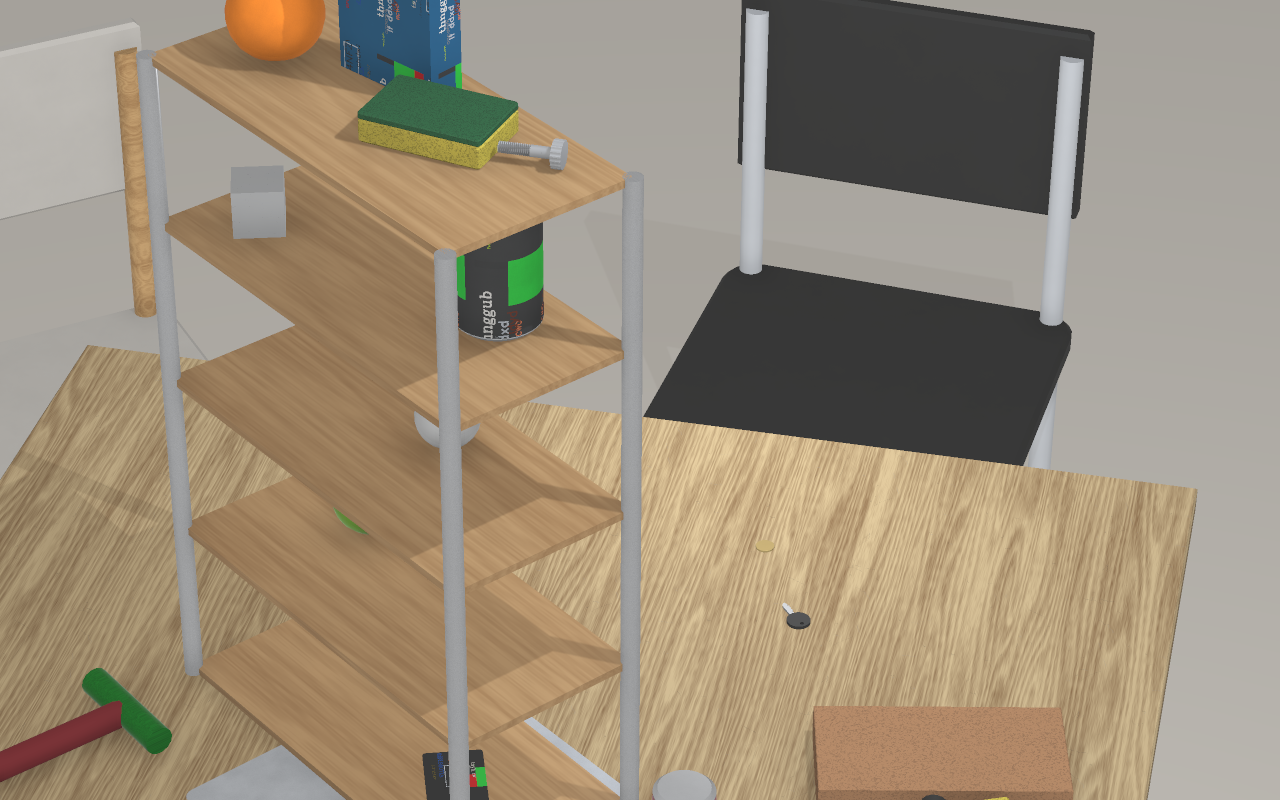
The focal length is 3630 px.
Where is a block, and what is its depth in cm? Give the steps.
Pixel: (258, 202)
Edges: (256, 166), (259, 237)
Apparent size = √((259 - 256)² + (237 - 166)²) = 71 px
Physical size ≈ 6.0 cm
Distance from the camera = focal length · physical size / apparent size = 3630 · 6.0 / 71 = 306.8 cm
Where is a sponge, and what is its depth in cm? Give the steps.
Pixel: (438, 121)
Edges: (365, 104), (510, 138)
Apparent size = √((510 - 365)² + (138 - 104)²) = 149 px
Physical size ≈ 11.8 cm
Distance from the camera = focal length · physical size / apparent size = 3630 · 11.8 / 149 = 287.5 cm
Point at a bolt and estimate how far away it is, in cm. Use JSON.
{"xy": [539, 151], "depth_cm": 282.5}
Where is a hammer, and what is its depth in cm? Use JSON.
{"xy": [89, 727], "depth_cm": 323.5}
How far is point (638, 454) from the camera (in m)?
2.960
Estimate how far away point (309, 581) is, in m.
3.176
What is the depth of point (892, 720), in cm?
323.0
